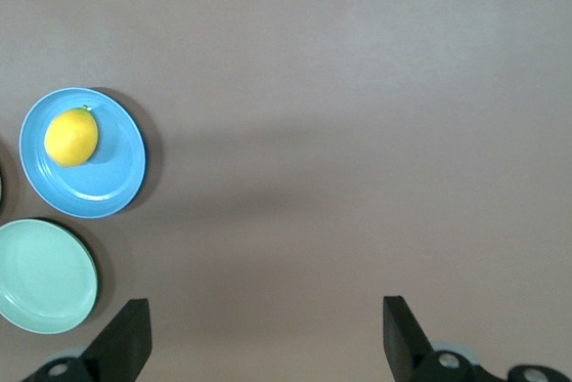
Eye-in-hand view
- Would you advise leaving a smaller empty area for the blue plate seen at (107, 179) than for the lemon on a desk?
- No
- Which of the lemon or the blue plate seen at (107, 179) would a compact lightbox less easily hold for photographing?
- The blue plate
